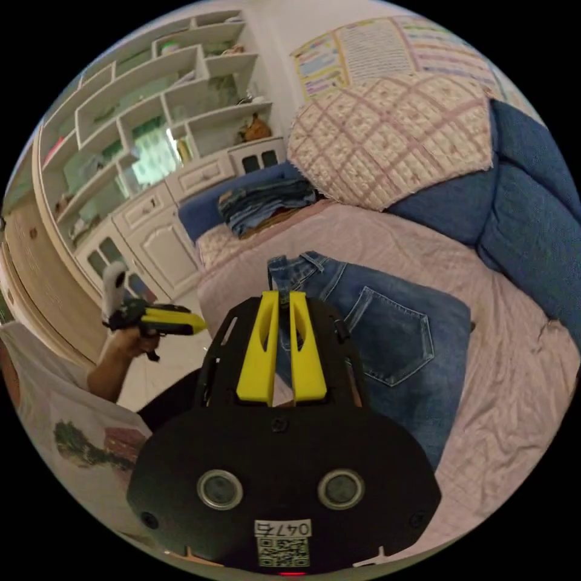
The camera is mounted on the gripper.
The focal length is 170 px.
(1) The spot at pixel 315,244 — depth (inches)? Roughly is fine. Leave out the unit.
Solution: 30
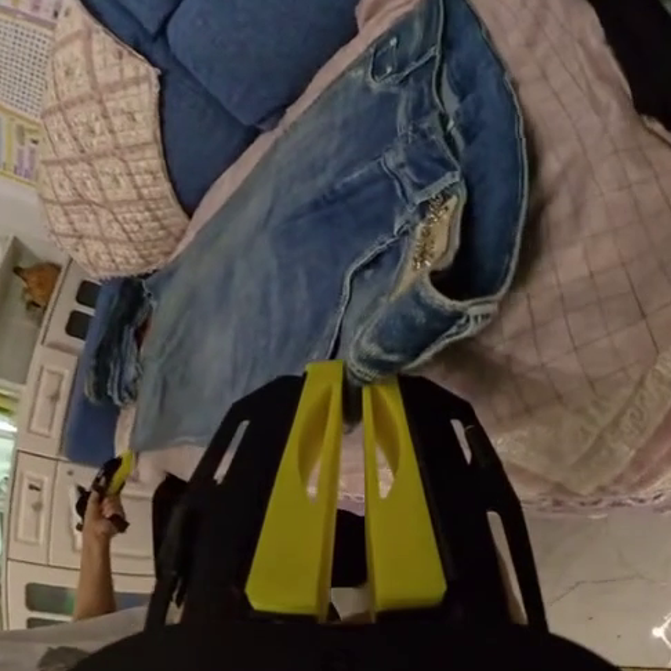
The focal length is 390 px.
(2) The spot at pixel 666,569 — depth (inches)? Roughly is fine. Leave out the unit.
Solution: 19
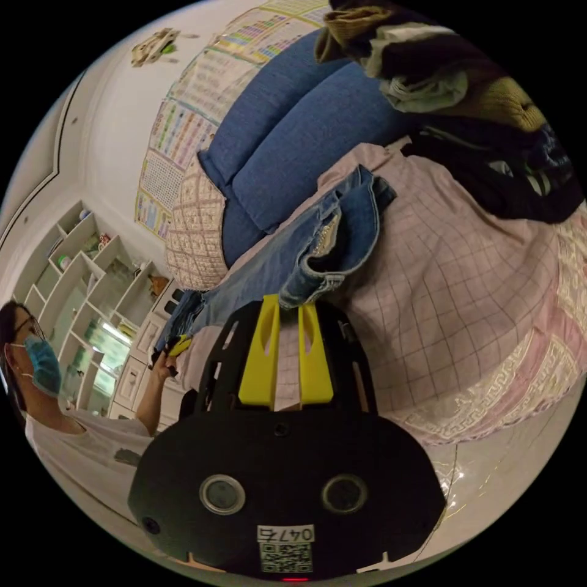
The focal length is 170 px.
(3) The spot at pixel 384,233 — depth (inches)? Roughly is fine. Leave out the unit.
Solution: 10
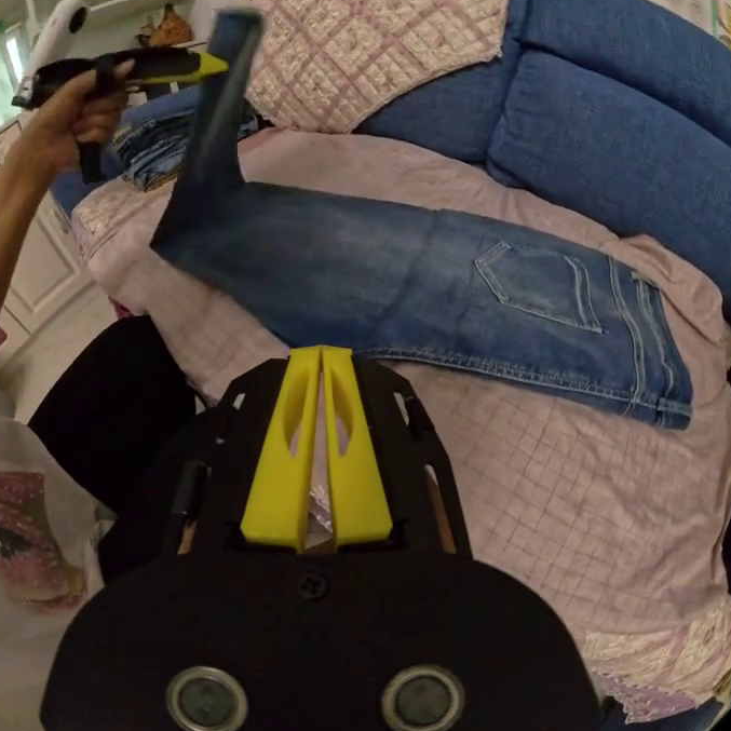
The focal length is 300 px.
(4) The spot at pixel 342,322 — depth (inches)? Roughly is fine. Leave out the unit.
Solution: 16
